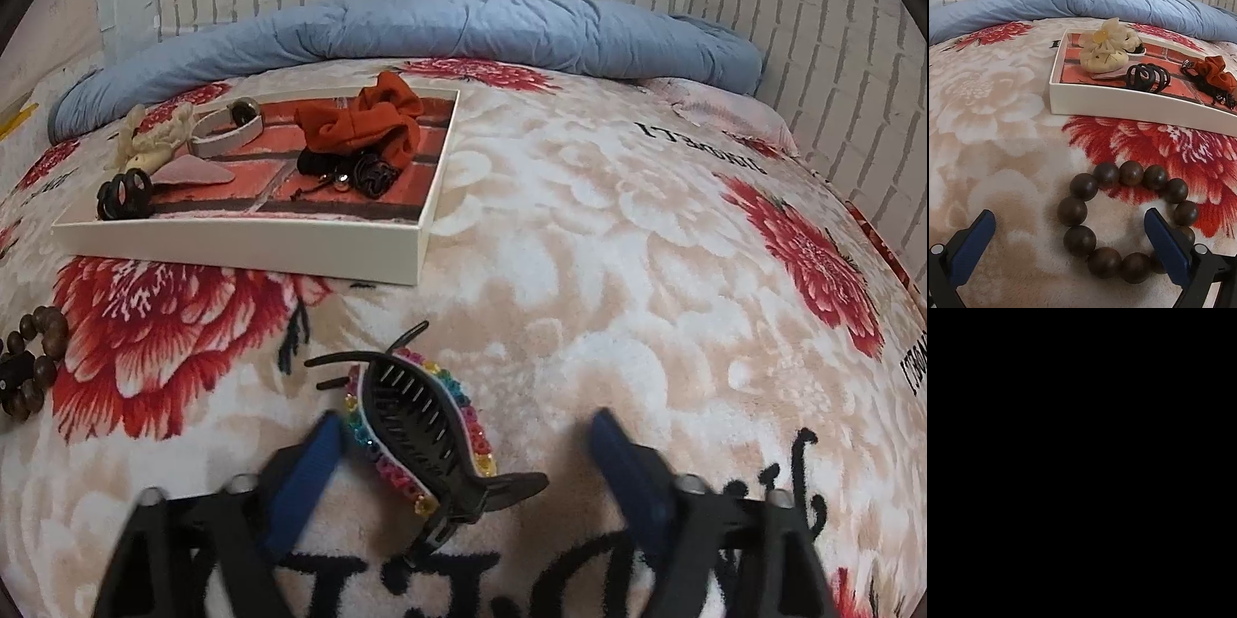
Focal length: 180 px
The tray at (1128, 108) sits 6.5 inches from the camera.
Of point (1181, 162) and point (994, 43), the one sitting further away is point (994, 43).
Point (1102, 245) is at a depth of 4.1 inches.
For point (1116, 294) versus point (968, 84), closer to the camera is point (1116, 294).
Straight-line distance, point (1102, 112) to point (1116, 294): 5.9 inches.
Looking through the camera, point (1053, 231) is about 4.3 inches away.
